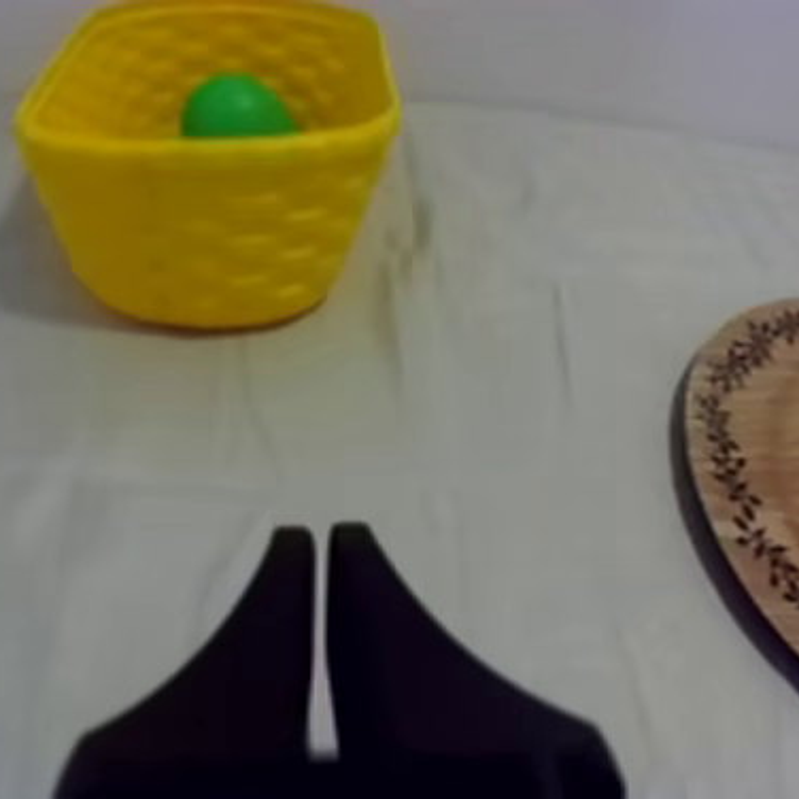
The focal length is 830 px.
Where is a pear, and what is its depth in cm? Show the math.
Location: (236, 109)
Edge pixels: (185, 105), (283, 105)
Span in pixels = 283 - 185 = 98 px
True span ≈ 6.3 cm
Depth = focal length * true span / span in pixels = 830 * 6.3 / 98 = 53.4 cm
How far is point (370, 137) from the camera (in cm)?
36.9
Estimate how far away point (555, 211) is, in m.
0.551
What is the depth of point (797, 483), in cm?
37.0
